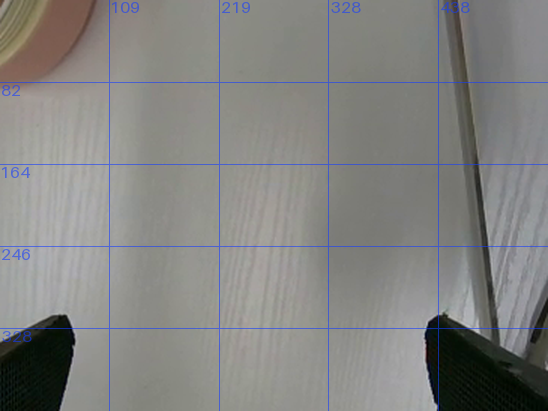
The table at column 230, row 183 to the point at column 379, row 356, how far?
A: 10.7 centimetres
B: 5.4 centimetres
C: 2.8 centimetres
A
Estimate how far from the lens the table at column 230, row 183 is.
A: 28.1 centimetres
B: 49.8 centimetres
A
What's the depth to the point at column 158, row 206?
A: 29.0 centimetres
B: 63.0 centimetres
A
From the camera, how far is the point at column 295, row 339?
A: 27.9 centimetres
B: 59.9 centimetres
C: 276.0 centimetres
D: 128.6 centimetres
A
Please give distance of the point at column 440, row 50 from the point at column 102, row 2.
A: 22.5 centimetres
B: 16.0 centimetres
B
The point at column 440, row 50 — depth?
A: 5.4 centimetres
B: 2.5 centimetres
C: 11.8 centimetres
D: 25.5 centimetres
D
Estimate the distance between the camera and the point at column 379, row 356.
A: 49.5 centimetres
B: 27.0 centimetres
B
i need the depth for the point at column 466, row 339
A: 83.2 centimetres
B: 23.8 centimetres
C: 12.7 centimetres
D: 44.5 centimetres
C
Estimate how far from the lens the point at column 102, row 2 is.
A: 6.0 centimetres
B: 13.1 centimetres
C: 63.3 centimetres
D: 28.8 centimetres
D
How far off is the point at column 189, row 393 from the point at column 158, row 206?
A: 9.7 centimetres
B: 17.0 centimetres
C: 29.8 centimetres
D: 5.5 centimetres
A
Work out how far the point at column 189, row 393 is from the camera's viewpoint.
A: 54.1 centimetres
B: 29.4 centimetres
B
